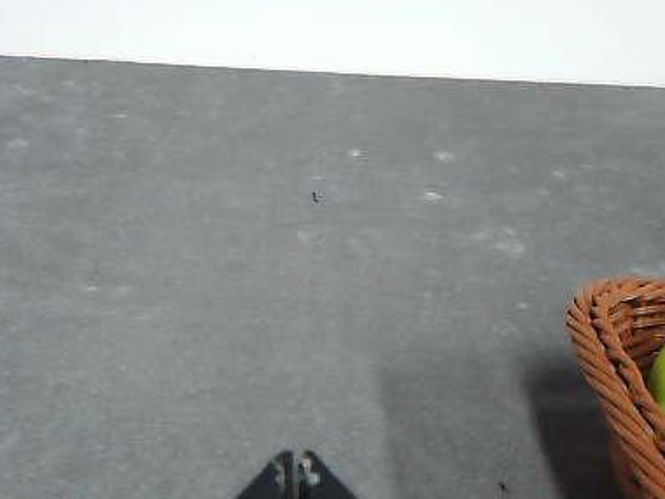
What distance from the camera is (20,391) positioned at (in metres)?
0.325

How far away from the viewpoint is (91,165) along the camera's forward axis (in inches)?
21.04

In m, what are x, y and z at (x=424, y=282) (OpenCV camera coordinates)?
(0.049, 0.018, 0.428)

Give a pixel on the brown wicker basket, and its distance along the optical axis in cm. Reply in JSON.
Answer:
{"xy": [634, 405], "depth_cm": 24.2}

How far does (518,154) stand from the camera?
0.603 metres

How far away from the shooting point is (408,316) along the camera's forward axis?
0.398m

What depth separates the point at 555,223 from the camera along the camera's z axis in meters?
0.502

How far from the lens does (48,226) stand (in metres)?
0.454

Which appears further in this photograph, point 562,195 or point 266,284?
point 562,195

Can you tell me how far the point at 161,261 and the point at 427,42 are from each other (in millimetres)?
411

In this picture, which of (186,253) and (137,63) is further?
(137,63)

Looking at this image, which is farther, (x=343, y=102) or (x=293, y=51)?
(x=293, y=51)

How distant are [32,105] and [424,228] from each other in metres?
0.340

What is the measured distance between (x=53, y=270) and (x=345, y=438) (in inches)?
7.60

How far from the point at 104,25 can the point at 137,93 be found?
9.5cm

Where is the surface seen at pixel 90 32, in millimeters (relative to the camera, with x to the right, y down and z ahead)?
(-218, -194, 727)

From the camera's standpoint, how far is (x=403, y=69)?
29.71 inches

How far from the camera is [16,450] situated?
29.5cm
